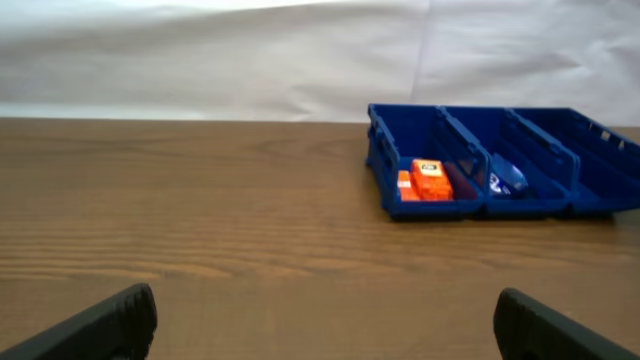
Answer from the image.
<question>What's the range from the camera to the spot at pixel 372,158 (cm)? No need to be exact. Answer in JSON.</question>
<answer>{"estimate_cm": 46}</answer>
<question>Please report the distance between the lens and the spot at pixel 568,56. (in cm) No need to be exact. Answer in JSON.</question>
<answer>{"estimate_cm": 58}</answer>
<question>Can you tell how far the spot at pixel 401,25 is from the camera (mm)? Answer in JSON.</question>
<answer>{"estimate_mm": 535}</answer>
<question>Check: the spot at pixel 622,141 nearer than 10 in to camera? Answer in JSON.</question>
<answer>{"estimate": false}</answer>
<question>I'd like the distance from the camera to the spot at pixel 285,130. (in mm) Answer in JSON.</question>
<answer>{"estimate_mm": 579}</answer>
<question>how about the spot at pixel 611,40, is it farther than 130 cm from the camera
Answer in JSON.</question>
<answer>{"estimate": false}</answer>
